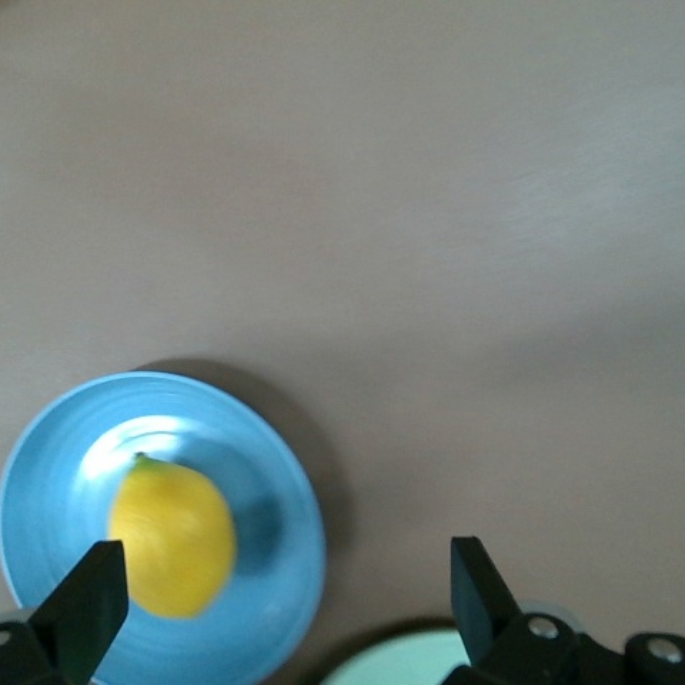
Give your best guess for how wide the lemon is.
6.5cm.
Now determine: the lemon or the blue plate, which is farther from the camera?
The blue plate.
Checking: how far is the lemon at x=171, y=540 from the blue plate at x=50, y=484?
10.2cm.
